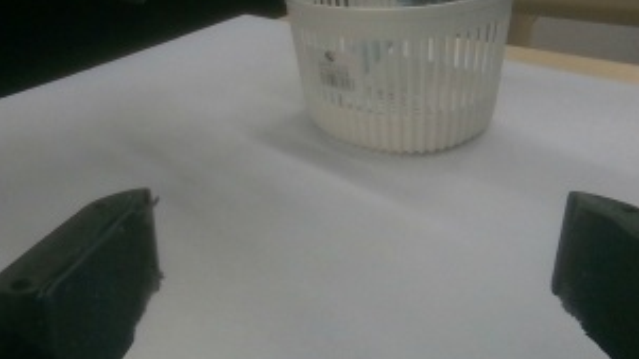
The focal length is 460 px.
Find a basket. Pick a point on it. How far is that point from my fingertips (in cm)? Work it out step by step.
Where the fingertips would meet: at (347, 205), depth ≈ 11.2 cm
Basket: at (400, 64), depth ≈ 28.6 cm
Ahead = object depth - fingertip depth = 28.6 - 11.2 = 17.4 cm
Right of the fingertips ≈ 4.6 cm
Down from the fingertips ≈ -7.7 cm
Distance = √(ahead² + right² + down²) = √(17.4² + 4.6² + (-7.7)²) = 19.6 cm
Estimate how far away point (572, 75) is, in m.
0.398
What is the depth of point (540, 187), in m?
0.277
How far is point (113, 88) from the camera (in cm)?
47.7
